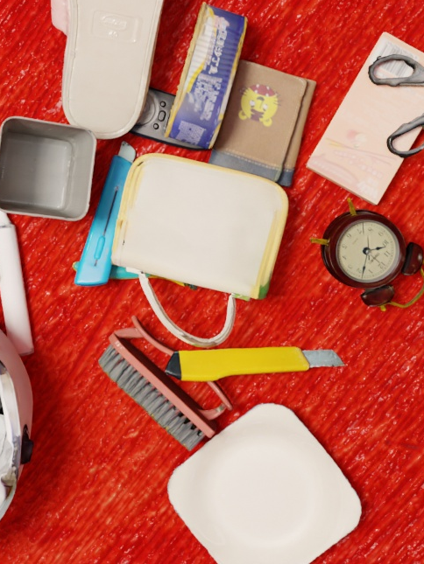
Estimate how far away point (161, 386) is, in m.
0.802
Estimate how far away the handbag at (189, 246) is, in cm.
81.3
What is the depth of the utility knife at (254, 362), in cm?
82.6
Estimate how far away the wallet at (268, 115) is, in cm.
82.7
